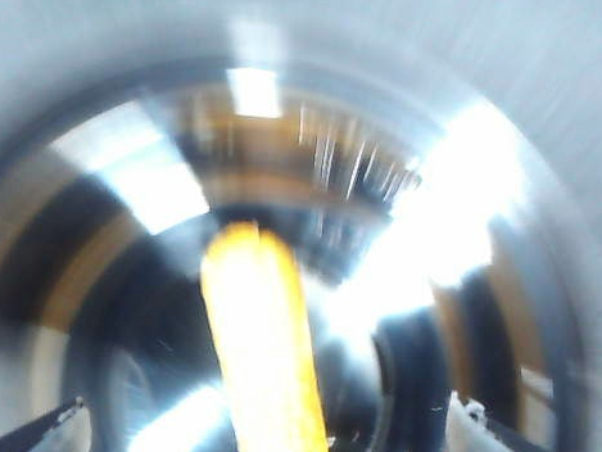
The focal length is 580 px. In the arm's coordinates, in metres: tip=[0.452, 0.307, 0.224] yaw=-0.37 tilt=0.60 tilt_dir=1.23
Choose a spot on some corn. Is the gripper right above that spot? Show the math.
Corn: pixel (265, 389)
Where the gripper would land: (281, 424)
Offset right in the image ~ -0.007 m
Offset up in the image ~ 0.013 m
Image right, in the arm's axes = (cos(yaw), sin(yaw)) = (cos(-0.37), sin(-0.37)) = (0.932, -0.362)
Image up, in the arm's axes = (-sin(yaw), cos(yaw)) = (0.362, 0.932)
Move = offset right * image right + offset up * image up = -0.007 * (0.932, -0.362) + 0.013 * (0.362, 0.932) = (-0.002, 0.015) m
Target = tip + move = (0.452, 0.307) + (-0.002, 0.015) = (0.450, 0.322) m
Distance to move = sqrt((-0.002)**2 + 0.015**2) = 0.015 m
Lined up (within 0.02 m)? 0.015 < 0.02, so yes
